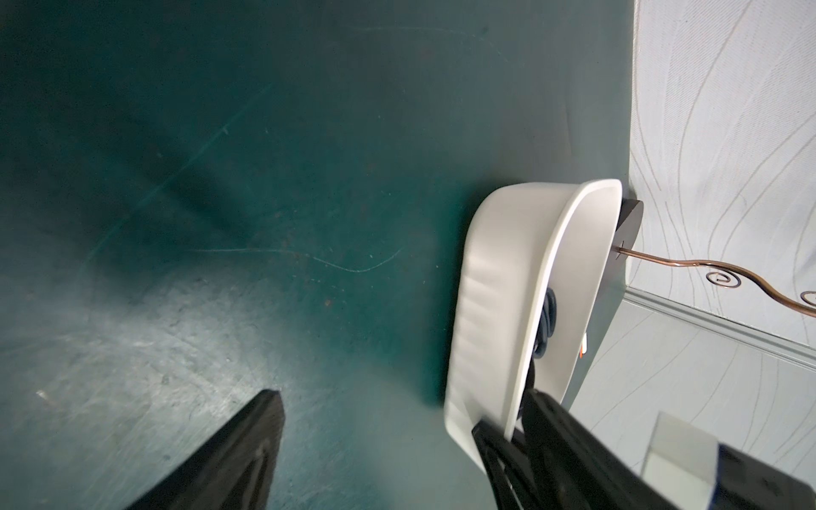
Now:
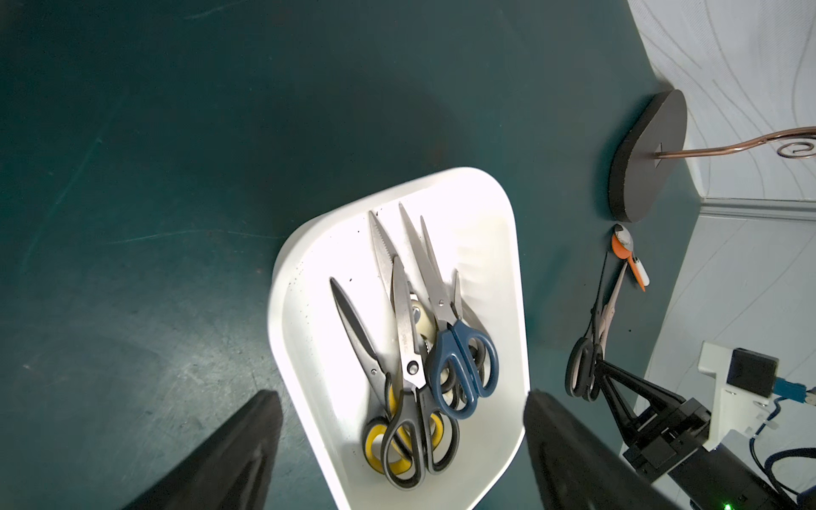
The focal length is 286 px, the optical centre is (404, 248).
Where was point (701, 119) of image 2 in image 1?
[647, 227]
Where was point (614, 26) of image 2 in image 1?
[619, 139]
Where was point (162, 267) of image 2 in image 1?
[239, 286]
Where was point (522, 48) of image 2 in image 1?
[567, 140]
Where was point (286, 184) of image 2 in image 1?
[377, 218]
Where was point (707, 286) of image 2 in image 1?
[618, 359]
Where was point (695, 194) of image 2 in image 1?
[623, 282]
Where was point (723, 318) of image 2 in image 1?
[626, 388]
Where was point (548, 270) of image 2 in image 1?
hidden
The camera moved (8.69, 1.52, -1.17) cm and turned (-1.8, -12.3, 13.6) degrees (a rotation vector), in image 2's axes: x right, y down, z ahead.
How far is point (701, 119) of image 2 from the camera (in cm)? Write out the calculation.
Same point in image 1: (647, 227)
Lens distortion: small
Corrected for the turn = (647, 227) rotated by (1.8, 12.3, -13.6) degrees = (763, 132)
Disparity in x = 763 - 701 = 62 px
Pixels from centre = 763 - 404 = 359 px
Depth = (focal length * move right - pixels from centre * move ahead) / disparity = (286 * 8.69 - 359 * (-1.17)) / 62 = (2485.34 - (-420.03)) / 62 = 2905.37 / 62 = 46.9 cm
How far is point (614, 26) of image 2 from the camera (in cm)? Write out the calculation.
Same point in image 1: (619, 139)
Lens distortion: small, but non-square pixels can throw off triangulation
Depth ~ 33.8 cm
